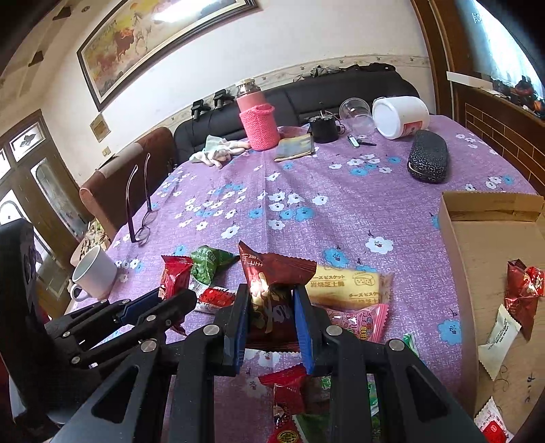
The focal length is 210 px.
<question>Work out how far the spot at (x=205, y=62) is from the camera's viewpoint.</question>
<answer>Approx. 116.5 cm</answer>
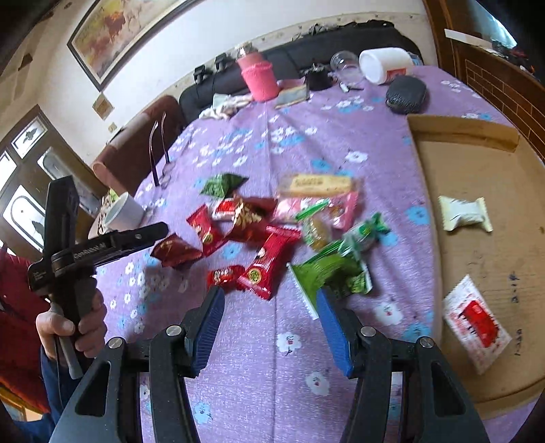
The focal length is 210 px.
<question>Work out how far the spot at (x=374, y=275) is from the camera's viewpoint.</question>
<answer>Approx. 14.9 cm</answer>
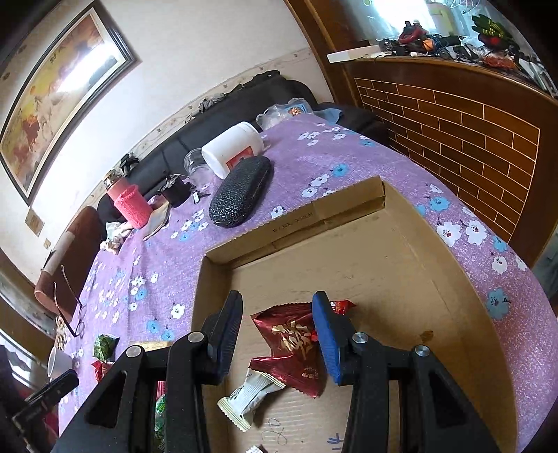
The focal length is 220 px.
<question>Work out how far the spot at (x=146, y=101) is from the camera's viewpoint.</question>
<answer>Approx. 112.7 cm</answer>
